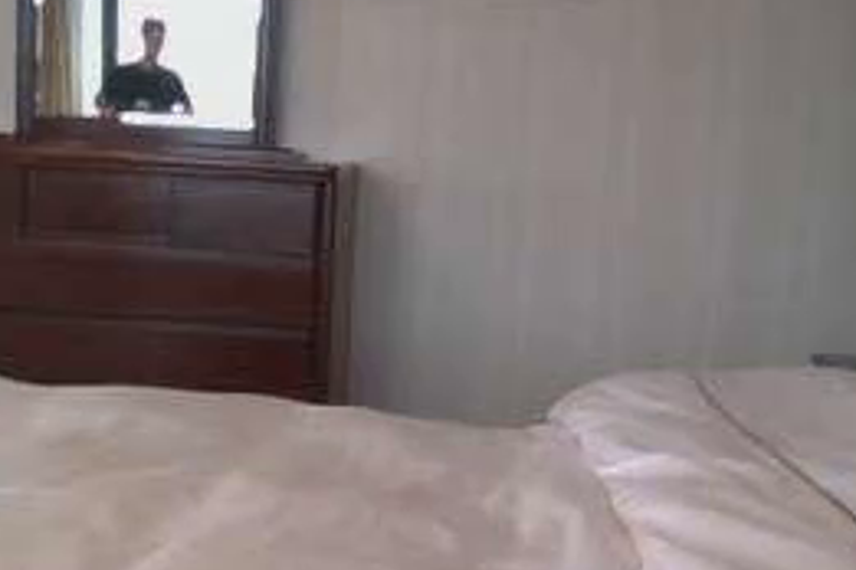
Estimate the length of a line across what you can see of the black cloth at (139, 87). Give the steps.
Physical span ≈ 21.5 cm
Edges: (107, 85), (185, 91)
Apparent span = √((185 - 107)² + (91 - 85)²) = 78 px
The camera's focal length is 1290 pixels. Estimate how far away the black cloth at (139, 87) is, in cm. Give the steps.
Depth = focal length · physical span / apparent span = 1290 · 21.5 / 78 = 355.6 cm
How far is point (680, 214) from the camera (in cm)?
357.5
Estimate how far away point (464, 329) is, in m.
3.637
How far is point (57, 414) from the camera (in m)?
1.423
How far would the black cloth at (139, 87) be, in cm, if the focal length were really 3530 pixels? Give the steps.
Depth = focal length · physical span / apparent span = 3530 · 21.5 / 78 = 973.0 cm
